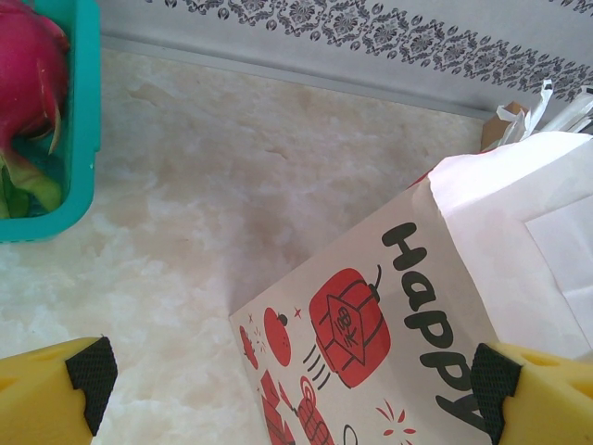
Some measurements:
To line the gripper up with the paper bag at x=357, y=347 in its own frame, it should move 1.1 inches to the right and 1.8 inches down.
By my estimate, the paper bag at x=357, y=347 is 6.2 inches from the camera.
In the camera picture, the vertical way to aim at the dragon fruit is up.
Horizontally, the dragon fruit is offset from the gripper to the left.
